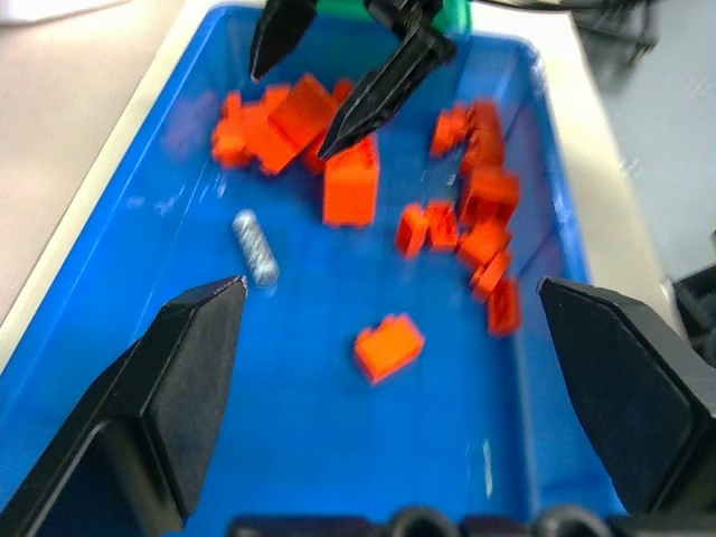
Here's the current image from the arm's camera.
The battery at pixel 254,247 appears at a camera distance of 0.249 m.
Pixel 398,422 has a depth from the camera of 0.210 m.
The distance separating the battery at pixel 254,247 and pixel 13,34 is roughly 0.309 m.
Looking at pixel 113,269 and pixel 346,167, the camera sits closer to pixel 113,269.
